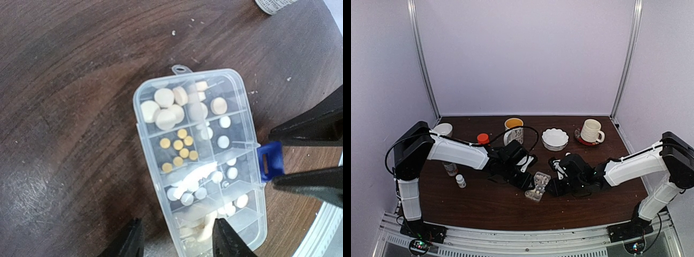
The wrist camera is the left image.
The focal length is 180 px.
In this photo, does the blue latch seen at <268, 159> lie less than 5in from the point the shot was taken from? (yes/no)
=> Yes.
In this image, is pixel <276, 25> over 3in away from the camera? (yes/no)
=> Yes.
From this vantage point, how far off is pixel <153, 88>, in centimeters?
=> Roughly 9.1cm.
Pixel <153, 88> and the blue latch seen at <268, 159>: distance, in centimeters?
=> About 8.3cm.
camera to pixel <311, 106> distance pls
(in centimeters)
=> It's 16.9cm away.
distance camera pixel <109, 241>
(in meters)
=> Close to 0.092m.
